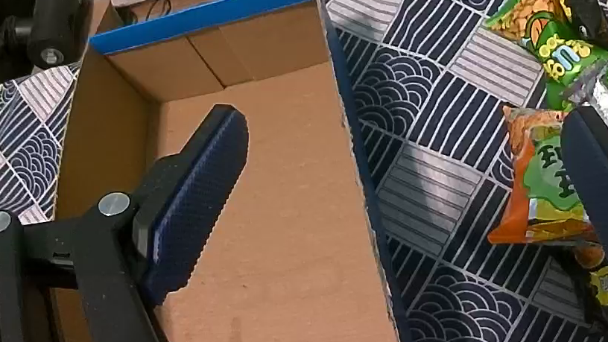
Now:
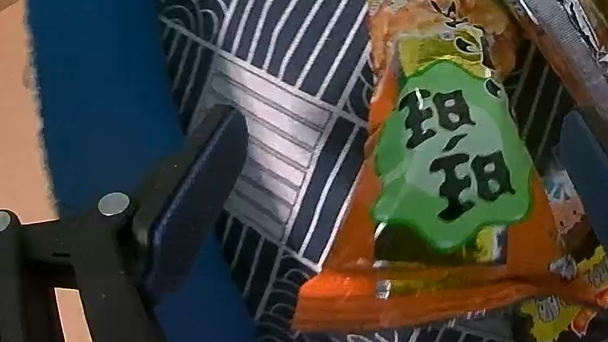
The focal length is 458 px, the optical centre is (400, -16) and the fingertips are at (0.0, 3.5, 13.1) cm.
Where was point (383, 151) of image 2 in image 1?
[528, 175]
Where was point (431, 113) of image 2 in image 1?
[554, 154]
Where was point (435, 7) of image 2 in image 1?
[550, 114]
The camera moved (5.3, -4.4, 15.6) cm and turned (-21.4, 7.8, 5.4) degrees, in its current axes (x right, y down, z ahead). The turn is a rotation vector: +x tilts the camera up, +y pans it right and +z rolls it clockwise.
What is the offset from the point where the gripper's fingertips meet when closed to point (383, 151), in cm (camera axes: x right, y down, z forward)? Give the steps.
In image 1: (528, 175)
Lens distortion: too large to triangulate
Estimated depth ≈ 13.4 cm
Right of the camera ≈ -0.5 cm
Down from the camera ≈ 5.1 cm
Offset = (right, down, depth) − fingertips = (-0.5, 5.1, 13.4) − (0.0, 3.5, 13.1) = (-0.5, 1.6, 0.3) cm
Between the fingers? maybe
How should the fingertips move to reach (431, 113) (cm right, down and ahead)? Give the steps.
In image 1: (554, 154)
Lens distortion: too large to triangulate
Estimated depth ≈ 13.3 cm
Right of the camera = (x − centre x) × depth ÷ focal length = (431 − 400) × 13.3 ÷ 458 = 0.9 cm
Down from the camera = (y − centre y) × depth ÷ focal length = (113 − (-16)) × 13.3 ÷ 458 = 3.7 cm
Offset = (right, down, depth) − fingertips = (0.9, 3.7, 13.3) − (0.0, 3.5, 13.1) = (0.9, 0.2, 0.2) cm
Between the fingers? yes
